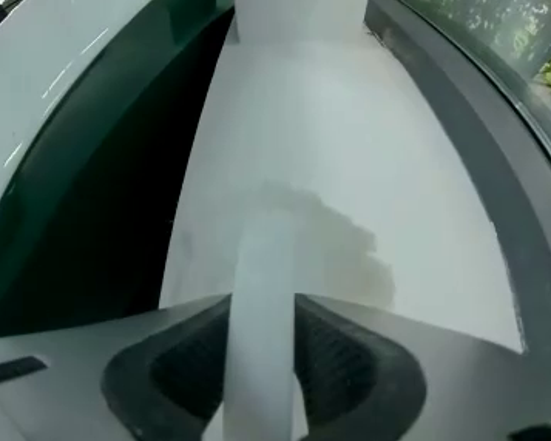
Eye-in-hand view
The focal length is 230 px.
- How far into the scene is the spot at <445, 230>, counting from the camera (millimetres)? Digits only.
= 171
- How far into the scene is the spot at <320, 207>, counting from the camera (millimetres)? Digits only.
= 178
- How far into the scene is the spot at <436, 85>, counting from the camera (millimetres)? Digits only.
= 208
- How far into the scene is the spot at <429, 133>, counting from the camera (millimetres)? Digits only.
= 210
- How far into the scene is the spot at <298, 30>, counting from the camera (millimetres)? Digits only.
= 265
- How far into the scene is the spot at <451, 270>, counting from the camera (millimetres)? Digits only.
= 156
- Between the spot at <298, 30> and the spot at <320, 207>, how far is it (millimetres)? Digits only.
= 276
